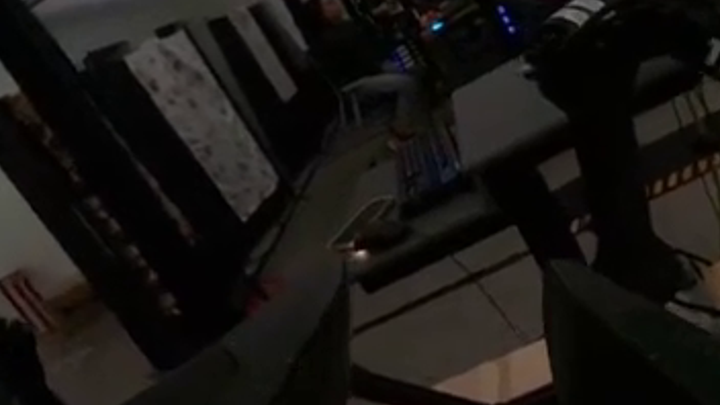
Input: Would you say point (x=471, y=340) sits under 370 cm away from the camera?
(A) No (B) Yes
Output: (B) Yes
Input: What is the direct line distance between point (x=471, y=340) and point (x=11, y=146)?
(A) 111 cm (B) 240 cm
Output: (B) 240 cm
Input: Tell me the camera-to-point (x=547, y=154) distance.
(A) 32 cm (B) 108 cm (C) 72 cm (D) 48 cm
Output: (B) 108 cm
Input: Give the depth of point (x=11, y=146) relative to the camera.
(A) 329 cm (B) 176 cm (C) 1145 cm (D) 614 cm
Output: (A) 329 cm
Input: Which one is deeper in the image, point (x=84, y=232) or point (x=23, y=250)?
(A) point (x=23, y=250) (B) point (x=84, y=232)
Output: (A) point (x=23, y=250)
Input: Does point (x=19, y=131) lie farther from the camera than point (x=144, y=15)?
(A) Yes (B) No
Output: (B) No
